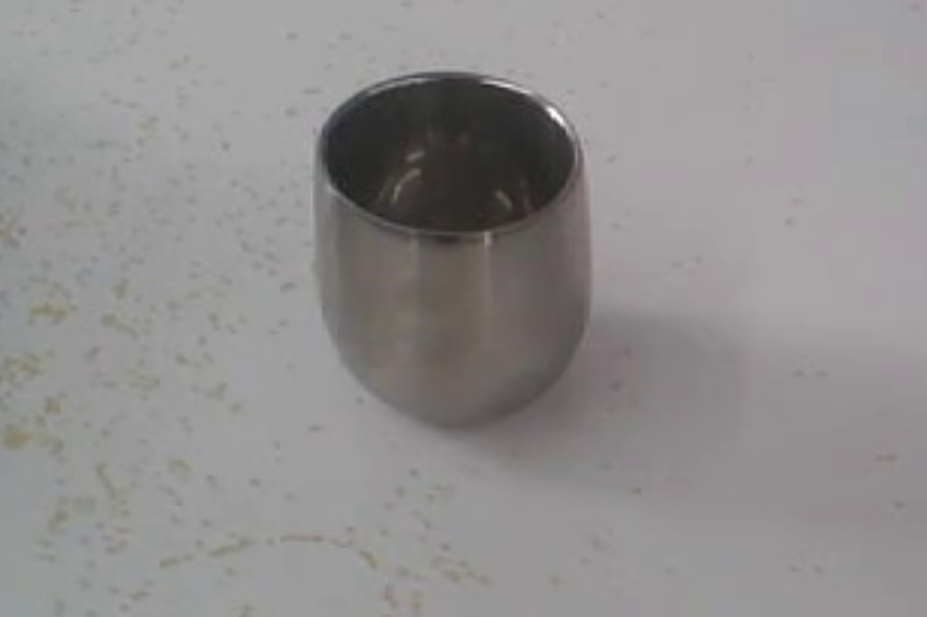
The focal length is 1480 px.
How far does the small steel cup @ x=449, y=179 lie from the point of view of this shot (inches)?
16.4 inches
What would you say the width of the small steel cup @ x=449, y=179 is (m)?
0.070 meters
